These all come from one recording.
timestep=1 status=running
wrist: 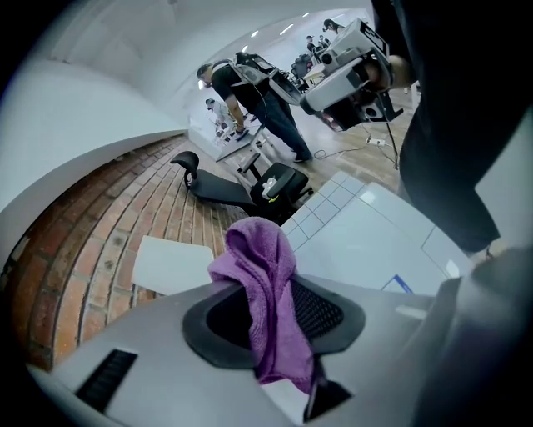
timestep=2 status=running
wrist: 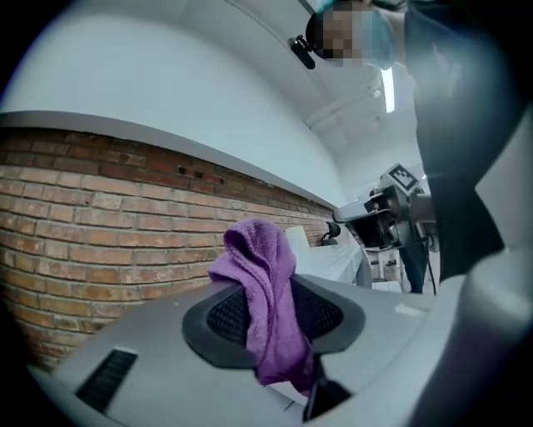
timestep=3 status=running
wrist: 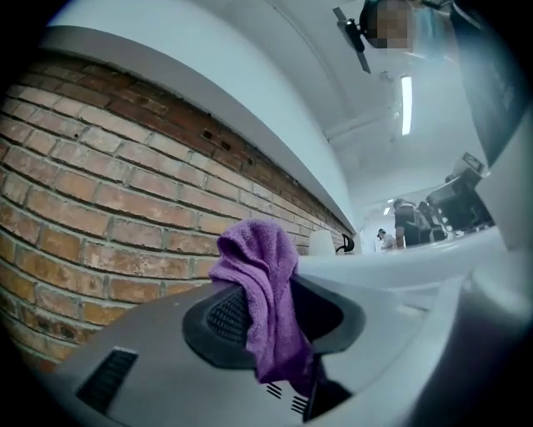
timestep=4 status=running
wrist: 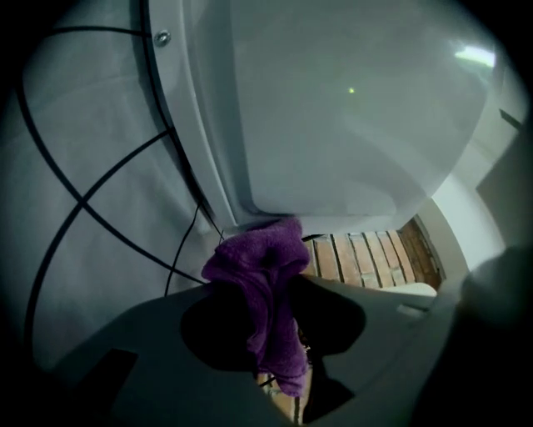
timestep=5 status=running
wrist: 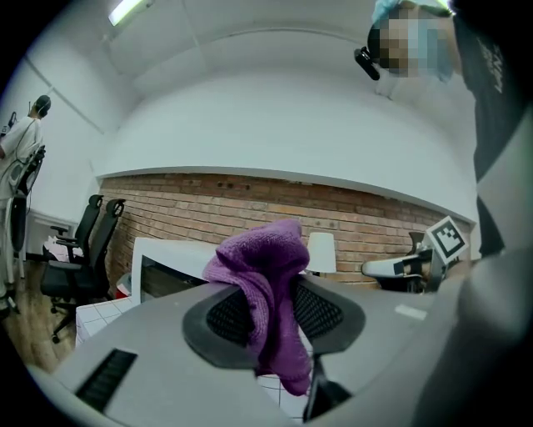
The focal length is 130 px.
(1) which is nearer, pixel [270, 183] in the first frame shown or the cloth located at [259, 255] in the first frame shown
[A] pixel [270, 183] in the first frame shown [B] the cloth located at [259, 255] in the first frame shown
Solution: [B] the cloth located at [259, 255] in the first frame shown
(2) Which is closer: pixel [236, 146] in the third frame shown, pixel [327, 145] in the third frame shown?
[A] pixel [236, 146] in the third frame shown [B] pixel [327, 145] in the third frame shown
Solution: [A] pixel [236, 146] in the third frame shown
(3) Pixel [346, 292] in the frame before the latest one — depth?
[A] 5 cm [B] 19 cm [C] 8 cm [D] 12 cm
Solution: [A] 5 cm
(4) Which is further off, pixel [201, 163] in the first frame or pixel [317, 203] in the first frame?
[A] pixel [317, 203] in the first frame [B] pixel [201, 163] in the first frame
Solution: [B] pixel [201, 163] in the first frame
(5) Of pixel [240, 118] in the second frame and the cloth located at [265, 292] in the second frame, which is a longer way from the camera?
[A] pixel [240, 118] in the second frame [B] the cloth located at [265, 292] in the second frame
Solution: [A] pixel [240, 118] in the second frame
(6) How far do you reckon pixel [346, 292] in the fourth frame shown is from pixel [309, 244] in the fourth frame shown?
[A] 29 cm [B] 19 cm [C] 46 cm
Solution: [A] 29 cm
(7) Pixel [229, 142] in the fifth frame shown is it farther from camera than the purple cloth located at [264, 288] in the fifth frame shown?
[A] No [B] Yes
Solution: [B] Yes
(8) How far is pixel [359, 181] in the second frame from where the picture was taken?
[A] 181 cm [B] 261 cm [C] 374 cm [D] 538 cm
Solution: [B] 261 cm
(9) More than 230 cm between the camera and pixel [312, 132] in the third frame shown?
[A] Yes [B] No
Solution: [B] No
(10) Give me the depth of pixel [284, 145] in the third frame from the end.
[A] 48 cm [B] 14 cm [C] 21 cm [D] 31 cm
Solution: [A] 48 cm
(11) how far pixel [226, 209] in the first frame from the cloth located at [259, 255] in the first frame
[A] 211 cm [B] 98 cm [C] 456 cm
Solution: [B] 98 cm
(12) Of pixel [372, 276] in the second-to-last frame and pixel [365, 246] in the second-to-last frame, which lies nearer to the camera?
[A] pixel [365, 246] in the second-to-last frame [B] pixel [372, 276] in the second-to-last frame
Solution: [B] pixel [372, 276] in the second-to-last frame
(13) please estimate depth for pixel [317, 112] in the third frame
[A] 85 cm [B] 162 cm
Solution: [B] 162 cm
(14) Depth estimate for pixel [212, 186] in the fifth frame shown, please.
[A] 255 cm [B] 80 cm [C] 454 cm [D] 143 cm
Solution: [B] 80 cm
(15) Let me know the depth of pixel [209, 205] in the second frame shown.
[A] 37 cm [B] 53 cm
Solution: [B] 53 cm
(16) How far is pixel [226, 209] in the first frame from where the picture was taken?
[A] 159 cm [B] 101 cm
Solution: [B] 101 cm
